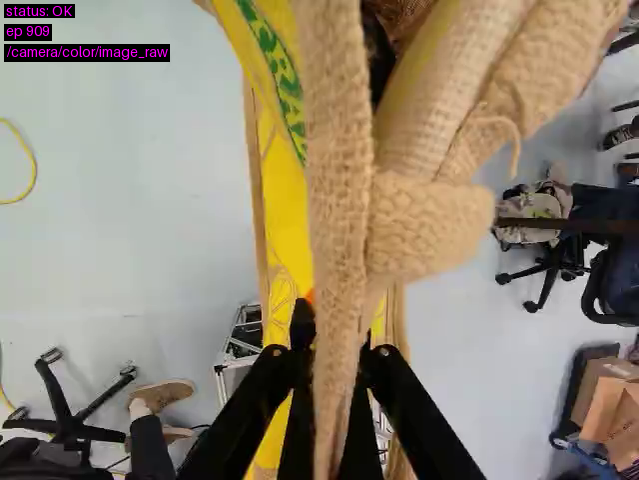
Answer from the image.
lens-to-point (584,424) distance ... 1.6 metres
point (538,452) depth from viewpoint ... 1.9 metres
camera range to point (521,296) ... 1.6 metres
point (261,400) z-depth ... 0.1 metres
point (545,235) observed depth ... 1.2 metres
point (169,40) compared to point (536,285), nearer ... point (169,40)
